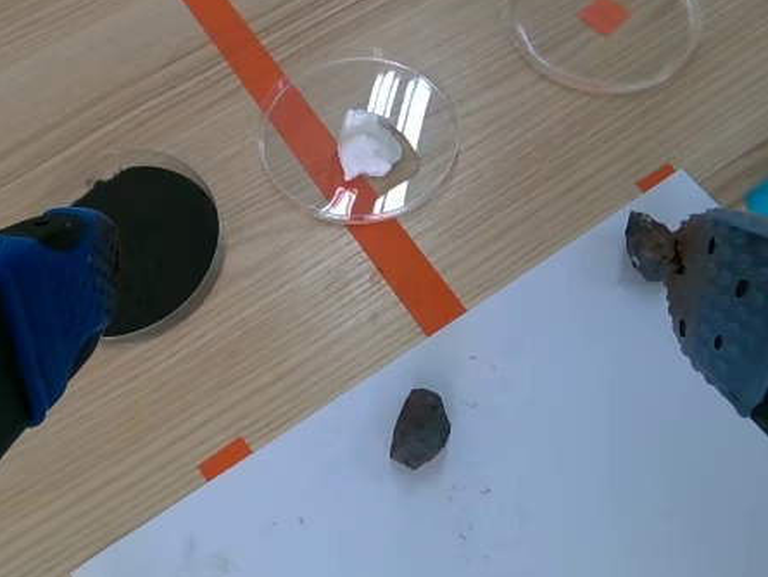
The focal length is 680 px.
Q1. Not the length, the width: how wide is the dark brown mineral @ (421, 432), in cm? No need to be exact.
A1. roughly 2 cm

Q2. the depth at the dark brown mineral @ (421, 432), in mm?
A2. roughly 236 mm

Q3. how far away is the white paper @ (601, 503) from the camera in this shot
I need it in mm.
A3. roughly 240 mm

